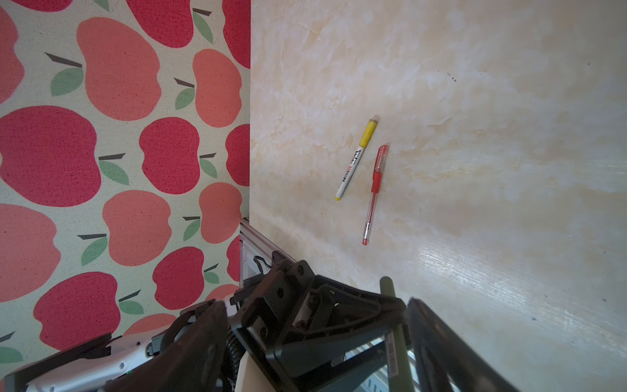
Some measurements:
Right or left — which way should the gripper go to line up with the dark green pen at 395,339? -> Right.
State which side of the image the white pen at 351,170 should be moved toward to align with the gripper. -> Left.
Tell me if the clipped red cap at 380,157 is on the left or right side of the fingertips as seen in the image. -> Right.
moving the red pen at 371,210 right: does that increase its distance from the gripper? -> Yep.
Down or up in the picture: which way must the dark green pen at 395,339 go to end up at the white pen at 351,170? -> Up.
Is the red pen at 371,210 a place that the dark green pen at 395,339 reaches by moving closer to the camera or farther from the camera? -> Farther.
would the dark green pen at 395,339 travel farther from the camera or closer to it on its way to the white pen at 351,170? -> Farther.
